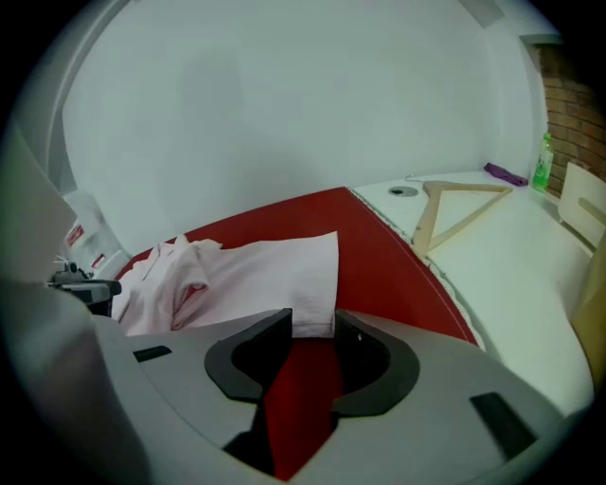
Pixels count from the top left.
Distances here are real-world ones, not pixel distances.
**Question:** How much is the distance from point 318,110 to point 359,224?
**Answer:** approx. 12.1 inches

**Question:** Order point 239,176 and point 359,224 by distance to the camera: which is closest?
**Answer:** point 359,224

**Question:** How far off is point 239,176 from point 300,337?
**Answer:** approx. 16.3 inches

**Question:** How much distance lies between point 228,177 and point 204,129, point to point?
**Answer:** approx. 6.2 inches

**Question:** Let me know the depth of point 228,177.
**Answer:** approx. 14.2 inches

